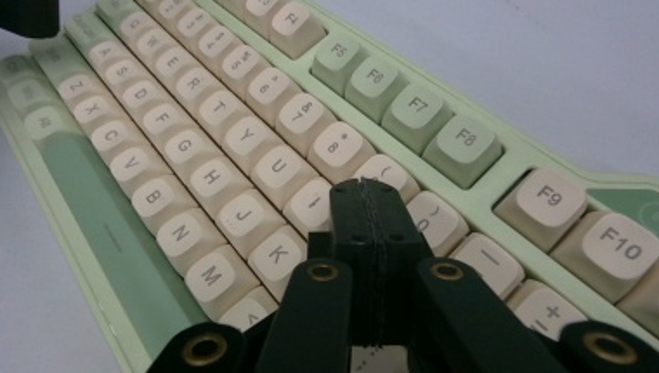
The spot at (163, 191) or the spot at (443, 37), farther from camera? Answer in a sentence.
The spot at (443, 37) is further.
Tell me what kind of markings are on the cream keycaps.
They are marked with printed letters, numbers and symbols.
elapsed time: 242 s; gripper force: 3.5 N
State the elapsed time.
242 s
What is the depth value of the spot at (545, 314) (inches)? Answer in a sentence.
It's about 3.6 in away.
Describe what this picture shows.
A black robotic gripper is held over a pale green keyboard with cream and green keys on a plain light surface.
